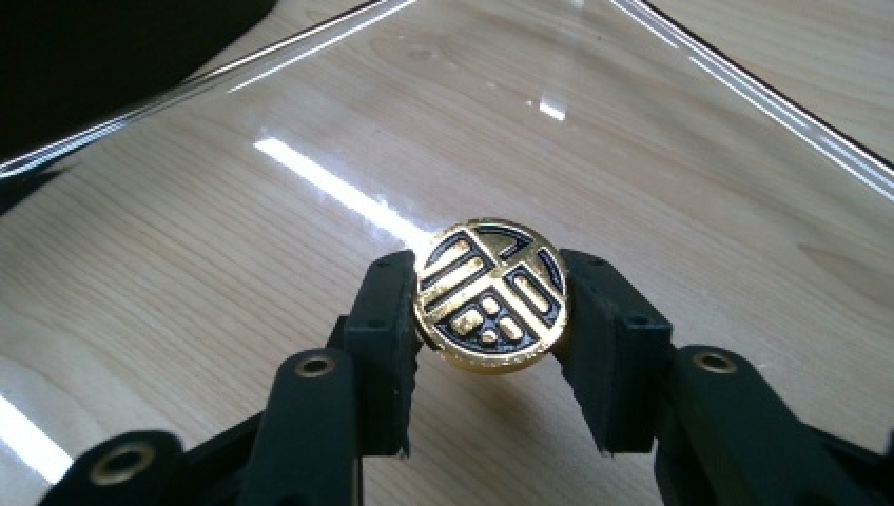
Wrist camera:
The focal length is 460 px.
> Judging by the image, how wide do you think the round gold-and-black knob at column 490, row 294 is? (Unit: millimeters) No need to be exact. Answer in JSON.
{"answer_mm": 29}
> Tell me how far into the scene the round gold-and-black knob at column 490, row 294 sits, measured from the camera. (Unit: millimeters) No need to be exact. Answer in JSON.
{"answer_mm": 86}
